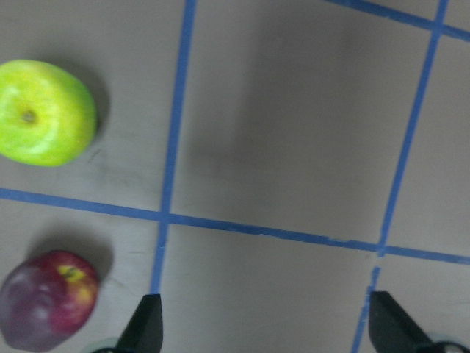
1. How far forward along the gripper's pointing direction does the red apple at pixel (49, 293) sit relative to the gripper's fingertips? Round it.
The red apple at pixel (49, 293): 4 inches.
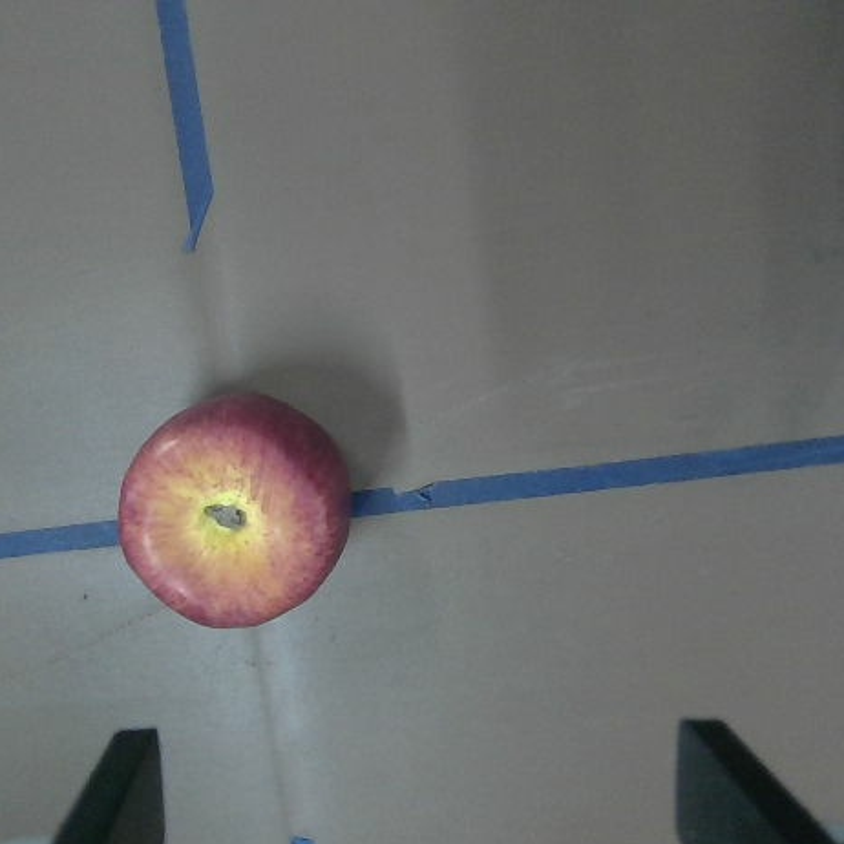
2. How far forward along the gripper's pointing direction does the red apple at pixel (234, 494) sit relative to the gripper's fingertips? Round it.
The red apple at pixel (234, 494): 4 inches.
